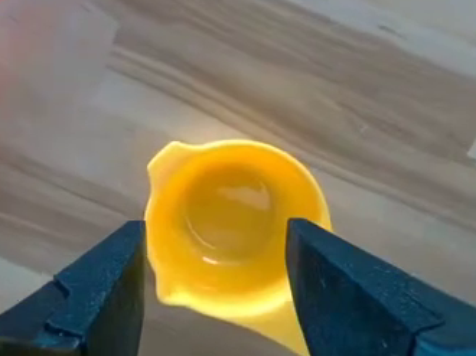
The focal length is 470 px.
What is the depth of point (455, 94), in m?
0.210
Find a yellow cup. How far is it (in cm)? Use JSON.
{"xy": [231, 186], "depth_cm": 21.6}
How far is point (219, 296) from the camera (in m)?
0.198
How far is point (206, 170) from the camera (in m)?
0.215
